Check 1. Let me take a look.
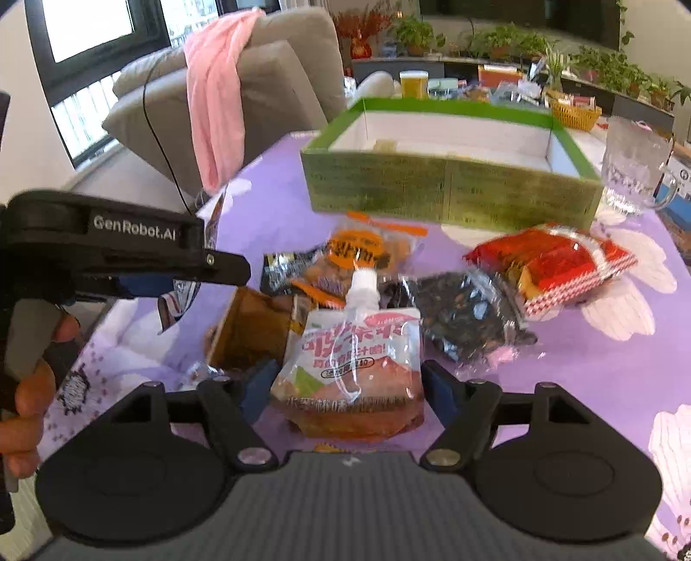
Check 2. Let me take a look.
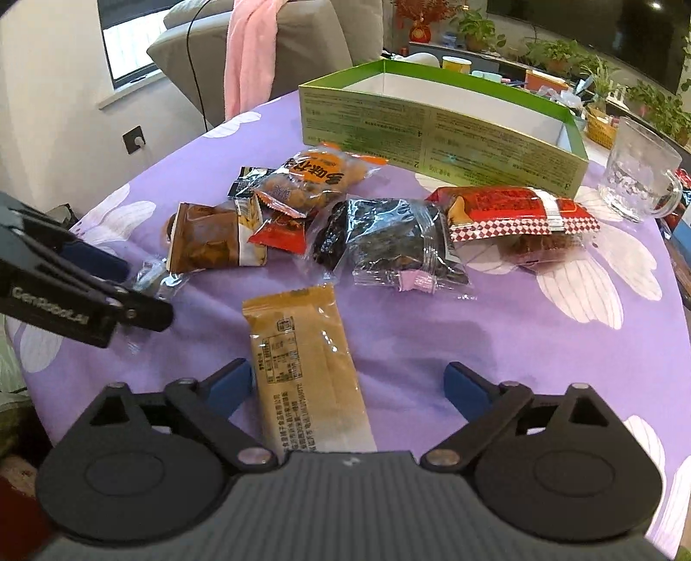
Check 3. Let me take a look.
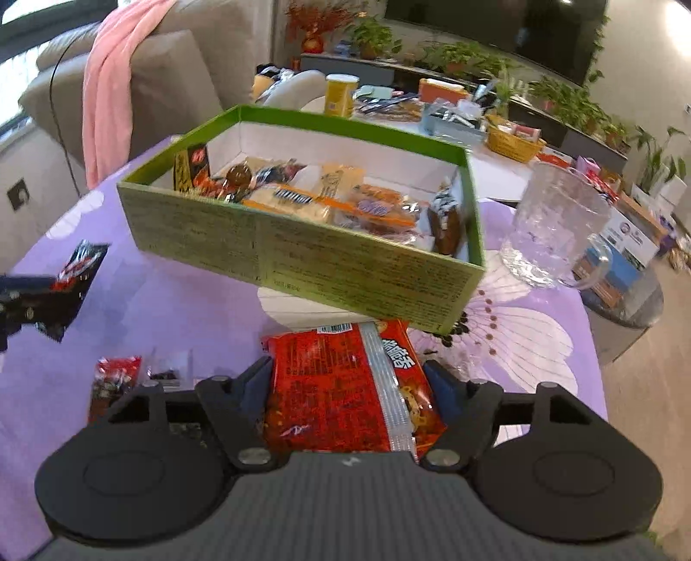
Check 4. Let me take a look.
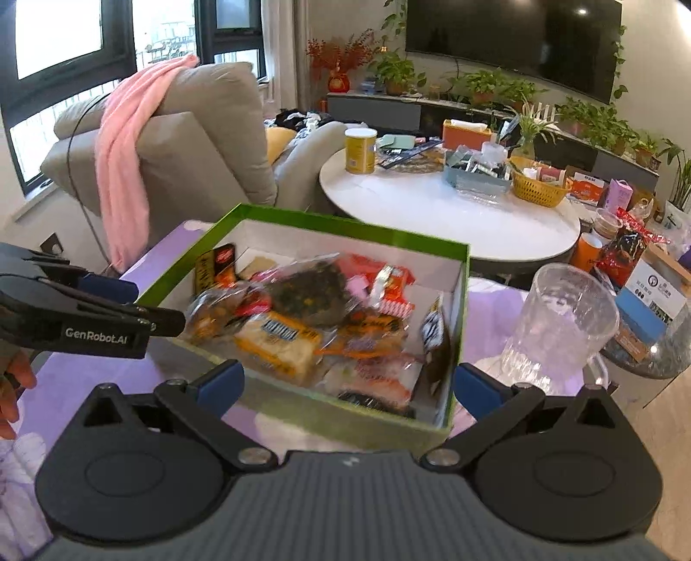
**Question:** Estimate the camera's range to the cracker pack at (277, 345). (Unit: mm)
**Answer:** 255 millimeters

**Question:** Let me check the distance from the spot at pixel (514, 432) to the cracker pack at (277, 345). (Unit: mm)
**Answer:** 215 millimeters

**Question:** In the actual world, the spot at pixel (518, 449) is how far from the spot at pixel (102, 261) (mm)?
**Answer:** 1452 millimeters

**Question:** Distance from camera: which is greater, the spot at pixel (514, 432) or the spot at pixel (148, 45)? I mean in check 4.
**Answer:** the spot at pixel (148, 45)

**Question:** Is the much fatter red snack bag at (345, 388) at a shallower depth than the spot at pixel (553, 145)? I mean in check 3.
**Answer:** yes

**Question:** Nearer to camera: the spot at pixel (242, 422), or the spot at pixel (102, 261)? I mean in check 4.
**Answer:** the spot at pixel (242, 422)

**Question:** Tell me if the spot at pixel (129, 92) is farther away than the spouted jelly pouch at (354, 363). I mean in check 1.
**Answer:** yes

